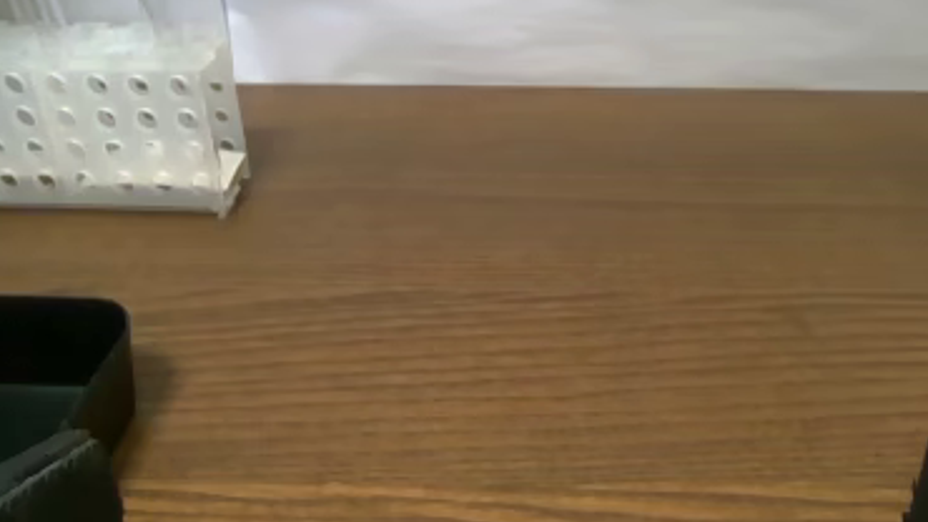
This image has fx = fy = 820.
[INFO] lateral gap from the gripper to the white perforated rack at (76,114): left: 10 inches
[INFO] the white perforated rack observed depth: 17 inches
